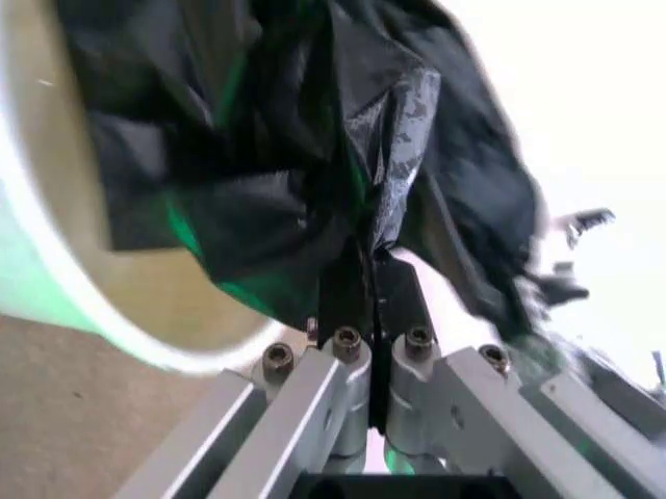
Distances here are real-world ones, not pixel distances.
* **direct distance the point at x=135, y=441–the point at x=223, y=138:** 42.9cm.
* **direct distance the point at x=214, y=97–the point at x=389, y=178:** 6.8cm.
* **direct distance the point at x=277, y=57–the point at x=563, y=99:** 86.5cm.
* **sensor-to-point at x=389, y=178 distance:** 11.9cm.
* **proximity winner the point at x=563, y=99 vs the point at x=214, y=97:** The point at x=214, y=97.
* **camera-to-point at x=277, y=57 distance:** 12.5cm.
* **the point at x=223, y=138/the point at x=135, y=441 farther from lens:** The point at x=135, y=441.
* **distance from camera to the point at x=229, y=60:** 12.3cm.
